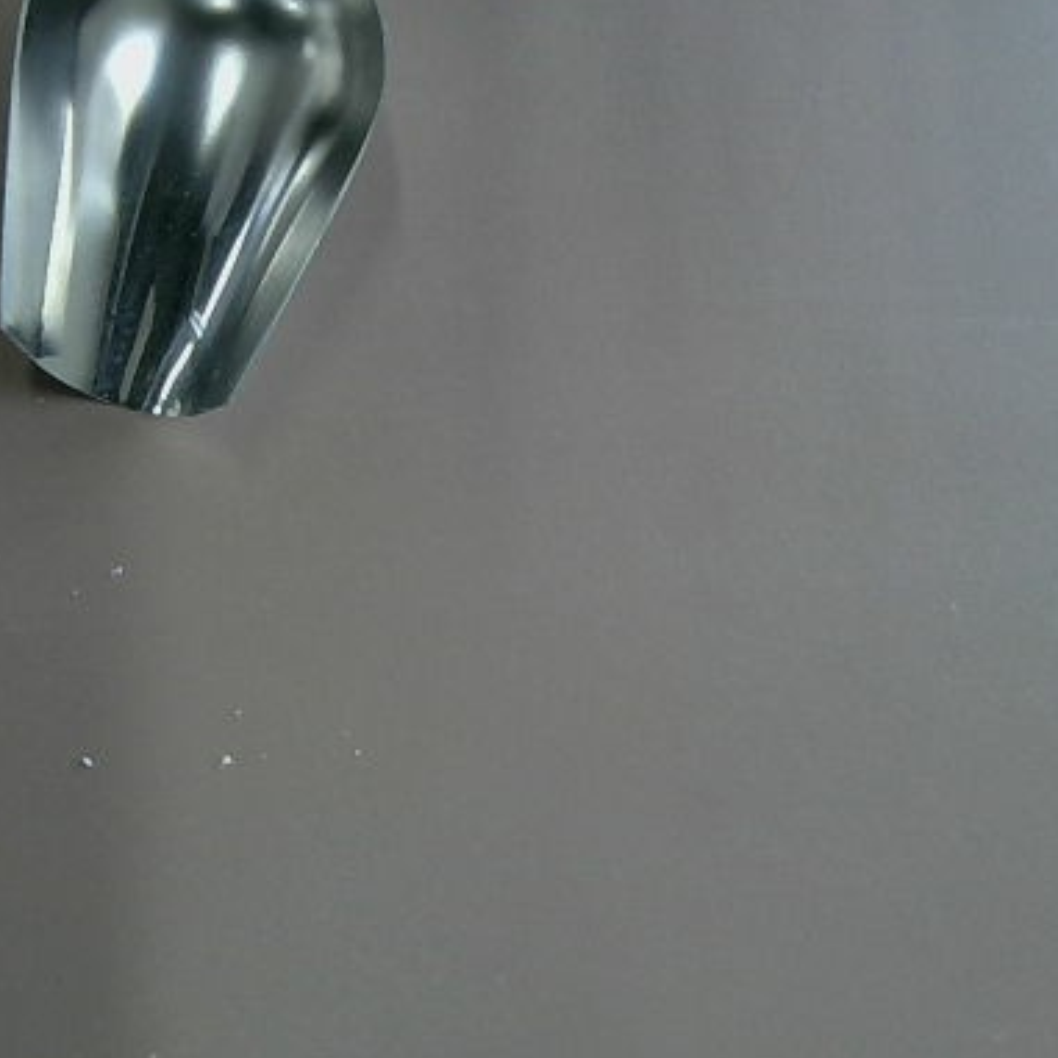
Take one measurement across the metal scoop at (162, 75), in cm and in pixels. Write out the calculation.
Real size ≈ 9.7 cm
Edges: (14, 65), (379, 90)
Apparent size = √((379 - 14)² + (90 - 65)²) = 366 px
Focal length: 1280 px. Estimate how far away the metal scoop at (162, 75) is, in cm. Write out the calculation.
Distance = focal length × real size / apparent size = 1280 × 9.7 / 366 = 33.9 cm
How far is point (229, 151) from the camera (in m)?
0.356
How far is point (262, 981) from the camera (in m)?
0.374
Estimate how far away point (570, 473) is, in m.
0.384
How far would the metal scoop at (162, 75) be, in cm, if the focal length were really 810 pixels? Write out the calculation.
Distance = focal length × real size / apparent size = 810 × 9.7 / 366 = 21.5 cm
